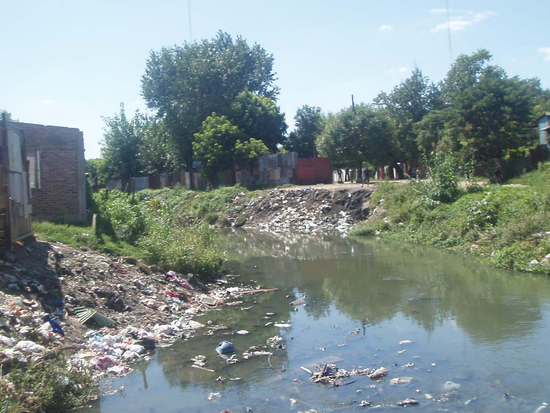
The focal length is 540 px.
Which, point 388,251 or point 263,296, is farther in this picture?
point 388,251

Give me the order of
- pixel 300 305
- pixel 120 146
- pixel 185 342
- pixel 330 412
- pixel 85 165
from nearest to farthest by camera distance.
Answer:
pixel 330 412, pixel 185 342, pixel 300 305, pixel 85 165, pixel 120 146

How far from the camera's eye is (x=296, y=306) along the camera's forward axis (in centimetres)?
1131

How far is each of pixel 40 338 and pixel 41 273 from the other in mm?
2548

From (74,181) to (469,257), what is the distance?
11.9 meters

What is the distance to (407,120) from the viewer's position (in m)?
44.5

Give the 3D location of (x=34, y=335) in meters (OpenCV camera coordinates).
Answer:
(-3.22, 1.72, 7.19)

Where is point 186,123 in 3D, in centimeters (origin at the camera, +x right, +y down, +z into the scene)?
(-682, -634, 4167)

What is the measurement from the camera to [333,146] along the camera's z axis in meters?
36.0

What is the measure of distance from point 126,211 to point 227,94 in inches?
1049

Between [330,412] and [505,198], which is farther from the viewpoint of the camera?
[505,198]

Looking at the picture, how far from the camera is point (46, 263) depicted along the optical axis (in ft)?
33.0

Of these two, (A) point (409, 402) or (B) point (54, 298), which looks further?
(B) point (54, 298)

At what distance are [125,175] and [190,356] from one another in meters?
42.9

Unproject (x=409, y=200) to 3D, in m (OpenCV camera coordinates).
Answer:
(5.98, -0.26, 24.50)

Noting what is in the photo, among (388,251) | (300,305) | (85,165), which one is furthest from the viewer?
(388,251)

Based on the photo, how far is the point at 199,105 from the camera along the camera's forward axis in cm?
4085

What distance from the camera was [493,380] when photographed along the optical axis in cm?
676

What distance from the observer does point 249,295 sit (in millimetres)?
12462

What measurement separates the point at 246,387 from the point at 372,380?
1606mm

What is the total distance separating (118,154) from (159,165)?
4234 mm

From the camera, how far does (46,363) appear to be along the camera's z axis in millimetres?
6252

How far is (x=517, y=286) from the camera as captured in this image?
40.4ft
